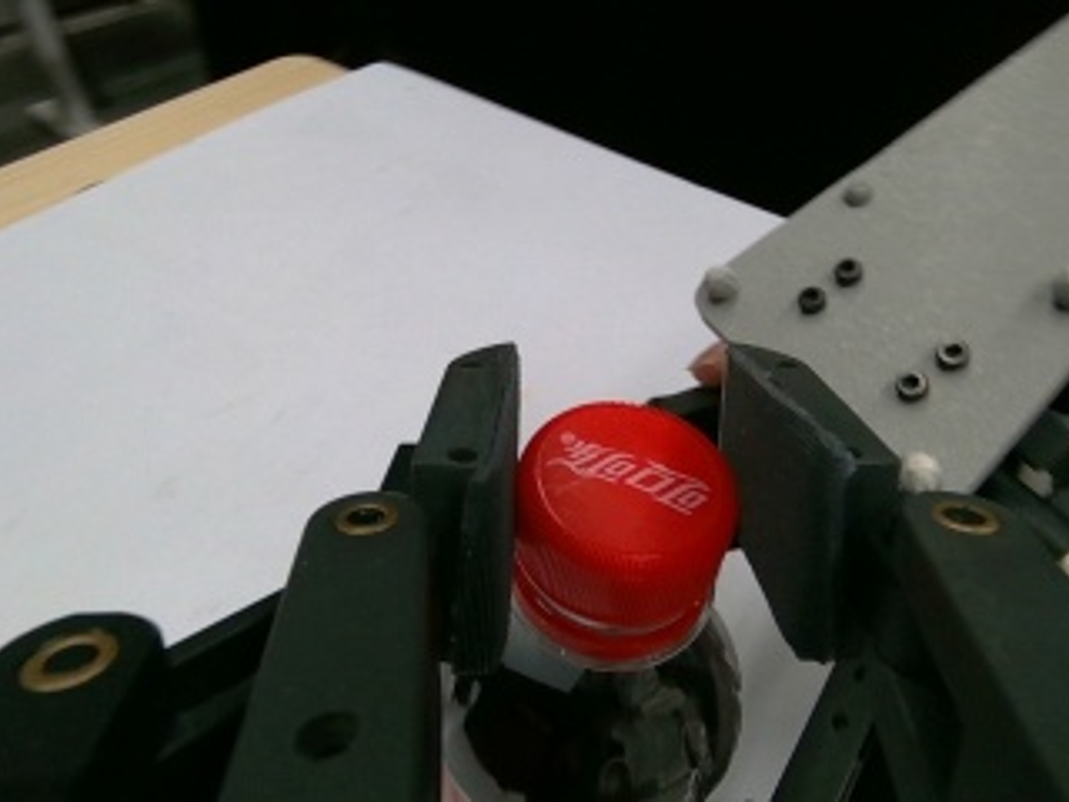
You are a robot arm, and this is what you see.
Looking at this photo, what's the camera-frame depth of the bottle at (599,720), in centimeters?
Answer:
12.9 centimeters.
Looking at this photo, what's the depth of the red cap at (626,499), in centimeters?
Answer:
9.2 centimeters.
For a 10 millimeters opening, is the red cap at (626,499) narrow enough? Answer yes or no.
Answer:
No
